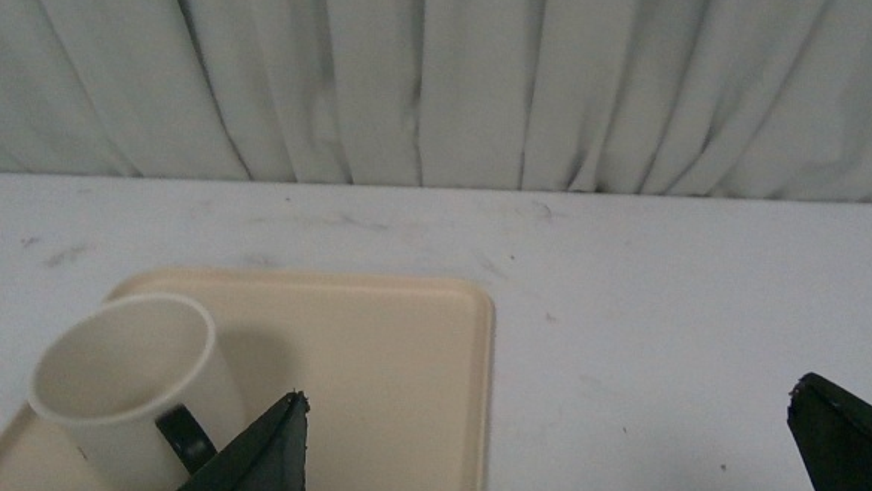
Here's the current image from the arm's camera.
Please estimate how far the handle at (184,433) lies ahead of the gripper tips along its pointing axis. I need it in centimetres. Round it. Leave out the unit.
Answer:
14
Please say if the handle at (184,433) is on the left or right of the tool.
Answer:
left
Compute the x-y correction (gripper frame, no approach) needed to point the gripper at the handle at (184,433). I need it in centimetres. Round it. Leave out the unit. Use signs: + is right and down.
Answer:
(-16, 16)
